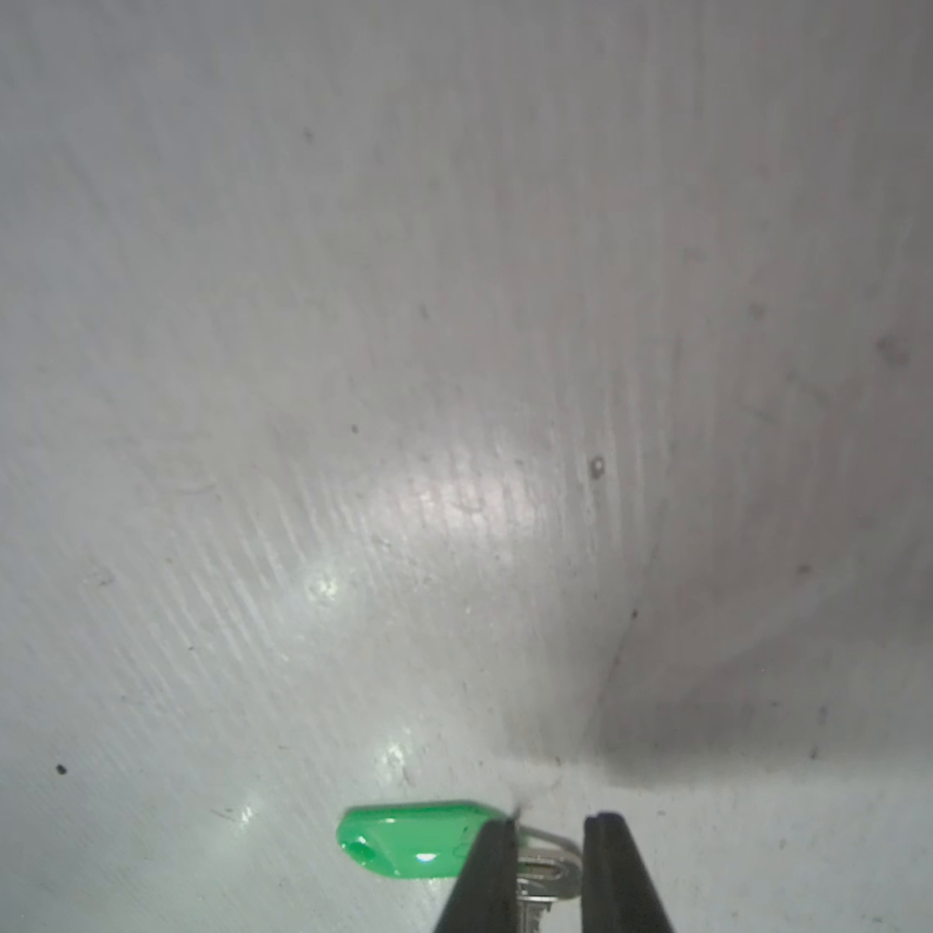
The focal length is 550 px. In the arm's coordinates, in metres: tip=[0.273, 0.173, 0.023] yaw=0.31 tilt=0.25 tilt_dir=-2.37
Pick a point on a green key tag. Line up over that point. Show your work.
Green key tag: at (406, 843)
Spot straight below the gripper: (536, 778)
Gap right in the image ~ -0.028 m
Gap up in the image ~ -0.027 m
Image right, in the arm's axes = (cos(yaw), sin(yaw)) = (cos(0.31), sin(0.31)) = (0.952, 0.305)
Image up, in the arm's axes = (-sin(yaw), cos(yaw)) = (-0.305, 0.952)
Move = gap right * image right + gap up * image up = -0.028 * (0.952, 0.305) + (-0.027) * (-0.305, 0.952) = (-0.018, -0.034) m
Goal = tip + move = (0.273, 0.173) + (-0.018, -0.034) = (0.255, 0.139) m
Length of the move = sqrt((-0.018)**2 + (-0.034)**2) = 0.038 m
Lined up before moving (within 0.02 m)? 0.038 >= 0.02, so no
